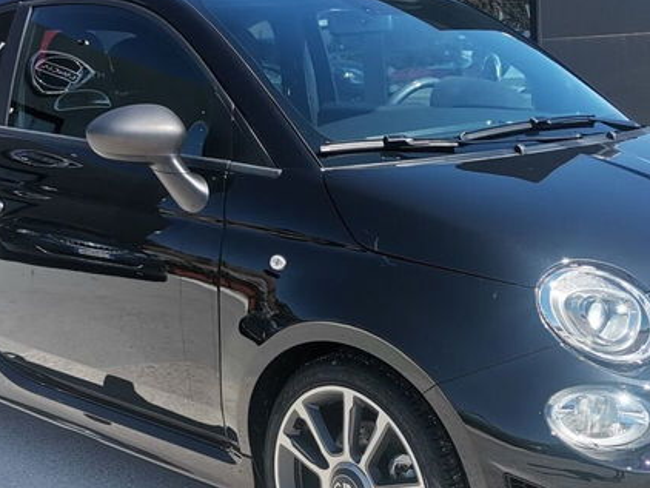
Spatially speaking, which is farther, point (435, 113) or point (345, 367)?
point (435, 113)

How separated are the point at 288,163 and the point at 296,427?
713 mm

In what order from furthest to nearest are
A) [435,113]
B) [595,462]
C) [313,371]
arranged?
[435,113], [313,371], [595,462]

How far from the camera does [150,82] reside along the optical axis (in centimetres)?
351

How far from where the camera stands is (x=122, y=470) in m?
4.14

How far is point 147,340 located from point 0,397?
105 centimetres

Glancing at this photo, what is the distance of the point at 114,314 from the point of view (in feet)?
11.5

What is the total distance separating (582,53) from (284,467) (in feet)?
27.7

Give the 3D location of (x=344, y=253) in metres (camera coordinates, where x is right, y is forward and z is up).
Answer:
(0.05, 2.84, -0.02)

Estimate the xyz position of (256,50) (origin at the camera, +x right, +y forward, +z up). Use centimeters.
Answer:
(-20, 335, 57)

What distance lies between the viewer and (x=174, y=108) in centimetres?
339

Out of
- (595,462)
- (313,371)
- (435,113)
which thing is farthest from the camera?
(435,113)

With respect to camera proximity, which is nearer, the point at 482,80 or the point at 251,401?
the point at 251,401

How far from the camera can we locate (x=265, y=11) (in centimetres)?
357

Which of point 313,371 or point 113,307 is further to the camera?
point 113,307

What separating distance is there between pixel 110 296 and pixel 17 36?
1.19 meters

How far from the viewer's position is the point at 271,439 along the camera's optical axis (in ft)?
10.1

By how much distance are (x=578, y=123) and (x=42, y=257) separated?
1804 millimetres

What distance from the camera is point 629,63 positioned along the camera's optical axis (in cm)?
1056

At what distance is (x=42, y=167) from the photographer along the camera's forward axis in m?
3.78

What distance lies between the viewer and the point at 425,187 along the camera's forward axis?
290 centimetres

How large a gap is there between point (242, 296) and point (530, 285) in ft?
2.76

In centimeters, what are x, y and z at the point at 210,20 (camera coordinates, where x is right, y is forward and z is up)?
(-34, 341, 67)
